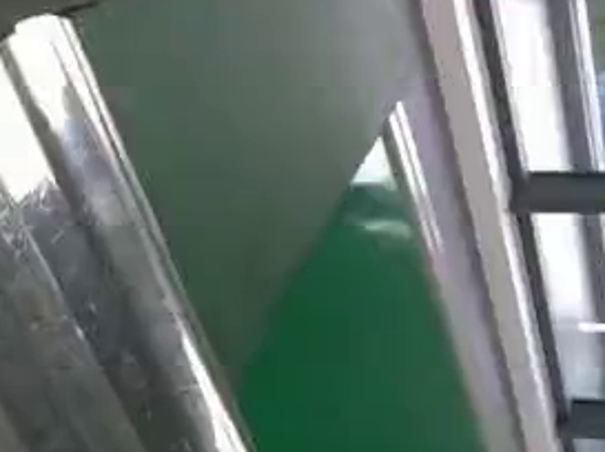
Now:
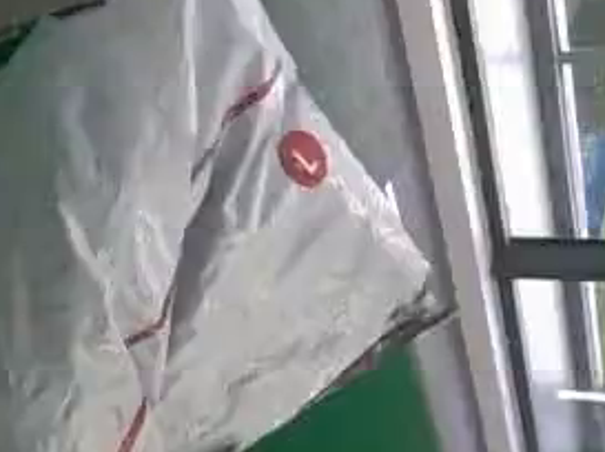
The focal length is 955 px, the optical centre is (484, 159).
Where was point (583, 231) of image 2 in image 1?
[601, 164]
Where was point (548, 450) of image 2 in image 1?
[571, 381]
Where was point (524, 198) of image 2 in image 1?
[541, 133]
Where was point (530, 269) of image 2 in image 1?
[549, 201]
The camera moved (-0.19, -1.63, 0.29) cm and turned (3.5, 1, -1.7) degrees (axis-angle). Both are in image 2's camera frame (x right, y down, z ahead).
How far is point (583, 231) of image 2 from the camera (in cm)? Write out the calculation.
In image 1: (601, 164)
Lens distortion: small
Without the rotation = (601, 164) rotated by (-3.5, -1, 1.7) degrees = (583, 226)
Shift in y = 226 − 231 = -5 px, too small to triangulate
Depth ≈ 312.4 cm
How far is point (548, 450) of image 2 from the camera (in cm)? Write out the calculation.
In image 1: (571, 381)
Lens distortion: small
Without the rotation = (571, 381) rotated by (-3.5, -1, 1.7) degrees = (548, 445)
Shift in y = 445 − 450 = -5 px, too small to triangulate
Depth ≈ 356.1 cm
